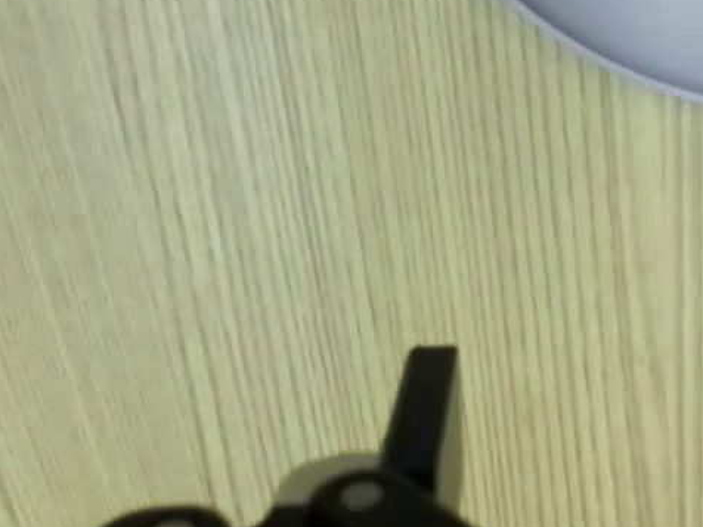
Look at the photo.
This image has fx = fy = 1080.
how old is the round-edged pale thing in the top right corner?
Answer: A photo can't show its age, so I can't tell.
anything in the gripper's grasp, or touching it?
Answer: No, I don't see it holding or touching any object.
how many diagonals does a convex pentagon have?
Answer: A convex pentagon has five diagonals.
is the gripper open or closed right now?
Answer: can't tell from this view
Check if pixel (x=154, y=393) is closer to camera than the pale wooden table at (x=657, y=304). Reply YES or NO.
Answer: NO.
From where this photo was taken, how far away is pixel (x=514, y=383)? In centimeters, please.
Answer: 37.4 cm.
